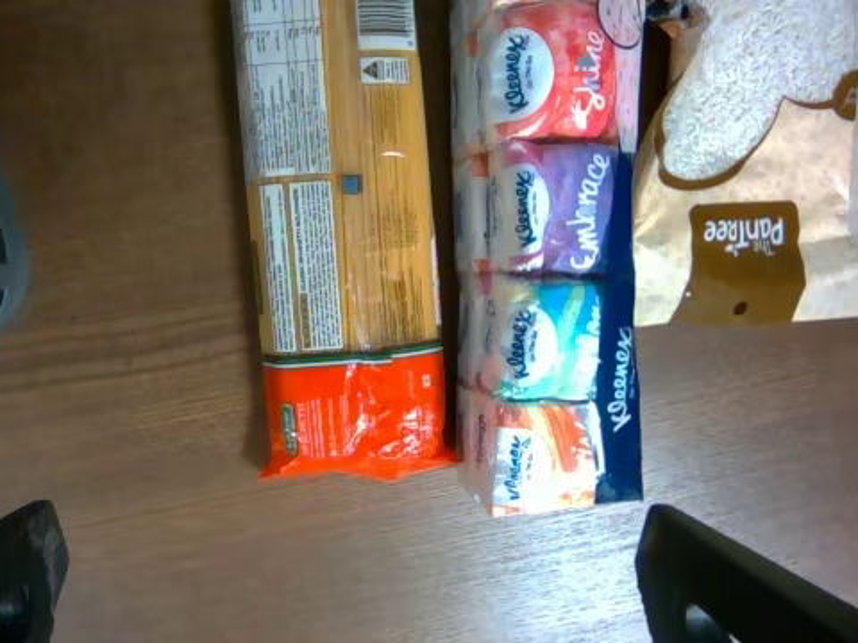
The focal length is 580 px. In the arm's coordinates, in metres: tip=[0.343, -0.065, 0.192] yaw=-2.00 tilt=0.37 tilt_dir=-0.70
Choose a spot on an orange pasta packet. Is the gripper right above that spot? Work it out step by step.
Orange pasta packet: pixel (336, 234)
Where the gripper would land: (314, 370)
Offset right in the picture ≈ 0.010 m
Offset up in the picture ≈ 0.061 m
Picture right, in the arm's axes = (cos(yaw), sin(yaw)) = (cos(-2.00), sin(-2.00)) = (-0.416, -0.909)
Picture up, in the arm's axes = (-sin(yaw), cos(yaw)) = (0.909, -0.416)
Move = offset right × picture right + offset up × picture up = 0.010 × (-0.416, -0.909) + 0.061 × (0.909, -0.416) = (0.051, -0.034) m
Target = tip + move = (0.343, -0.065) + (0.051, -0.034) = (0.394, -0.099) m
Distance to move = √(0.051² + (-0.034)²) = 0.061 m
Lined up (within 0.02 m)? 0.061 ≥ 0.02, so no
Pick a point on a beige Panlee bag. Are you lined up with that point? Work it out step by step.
Beige Panlee bag: pixel (760, 163)
Where the gripper would land: (314, 370)
Offset right in the picture ≈ 0.227 m
Offset up in the picture ≈ 0.102 m
Picture right, in the arm's axes = (cos(yaw), sin(yaw)) = (cos(-2.00), sin(-2.00)) = (-0.416, -0.909)
Picture up, in the arm's axes = (-sin(yaw), cos(yaw)) = (0.909, -0.416)
Move = offset right × picture right + offset up × picture up = 0.227 × (-0.416, -0.909) + 0.102 × (0.909, -0.416) = (-0.002, -0.249) m
Target = tip + move = (0.343, -0.065) + (-0.002, -0.249) = (0.341, -0.314) m
Distance to move = √((-0.002)² + (-0.249)²) = 0.249 m
Lined up (within 0.02 m)? 0.249 ≥ 0.02, so no
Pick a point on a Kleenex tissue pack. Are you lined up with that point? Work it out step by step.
Kleenex tissue pack: pixel (546, 268)
Where the gripper would land: (314, 370)
Offset right in the picture ≈ 0.095 m
Offset up in the picture ≈ 0.046 m
Picture right, in the arm's axes = (cos(yaw), sin(yaw)) = (cos(-2.00), sin(-2.00)) = (-0.416, -0.909)
Picture up, in the arm's axes = (-sin(yaw), cos(yaw)) = (0.909, -0.416)
Move = offset right × picture right + offset up × picture up = 0.095 × (-0.416, -0.909) + 0.046 × (0.909, -0.416) = (0.002, -0.105) m
Target = tip + move = (0.343, -0.065) + (0.002, -0.105) = (0.345, -0.170) m
Distance to move = √(0.002² + (-0.105)²) = 0.105 m
Lined up (within 0.02 m)? 0.105 ≥ 0.02, so no
